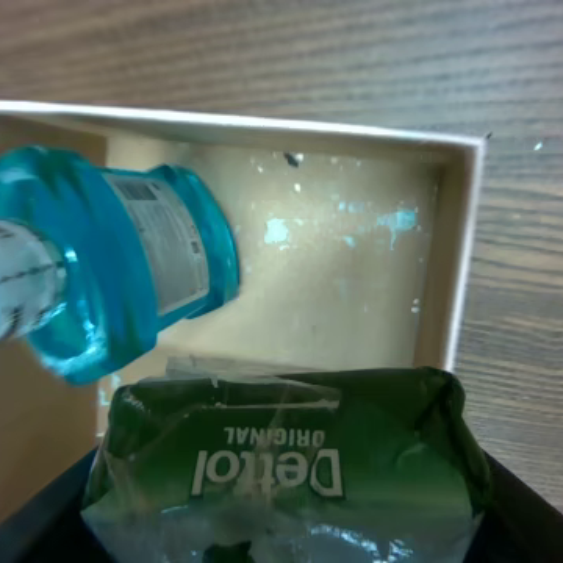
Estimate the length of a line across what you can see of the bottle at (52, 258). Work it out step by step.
Real size ≈ 6.7 cm
Opposite edges: (40, 358), (67, 150)
Size in pixels = sqrt((67 - 40)^2 + (358 - 150)^2) = 210 px
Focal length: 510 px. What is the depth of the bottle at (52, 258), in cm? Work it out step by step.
Depth = focal length * real size / size in pixels = 510 * 6.7 / 210 = 16.3 cm
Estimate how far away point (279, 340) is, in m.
0.281
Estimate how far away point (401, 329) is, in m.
0.267
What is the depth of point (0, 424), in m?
0.227
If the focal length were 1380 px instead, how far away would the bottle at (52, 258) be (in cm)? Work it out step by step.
Depth = focal length * real size / size in pixels = 1380 * 6.7 / 210 = 44.0 cm
